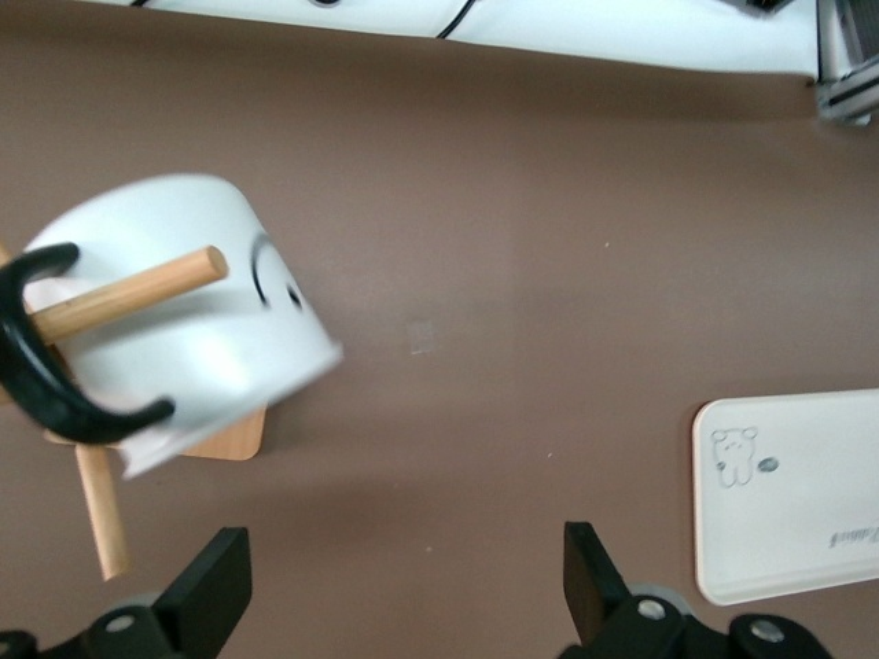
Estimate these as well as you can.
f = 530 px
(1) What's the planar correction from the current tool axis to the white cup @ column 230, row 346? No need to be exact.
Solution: left by 6 centimetres, then up by 6 centimetres
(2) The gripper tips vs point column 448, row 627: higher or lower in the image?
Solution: higher
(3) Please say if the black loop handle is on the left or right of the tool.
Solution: left
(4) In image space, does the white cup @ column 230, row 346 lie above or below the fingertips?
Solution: above
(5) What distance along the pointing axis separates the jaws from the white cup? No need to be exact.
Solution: about 2 centimetres
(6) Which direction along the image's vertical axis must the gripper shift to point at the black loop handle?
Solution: up
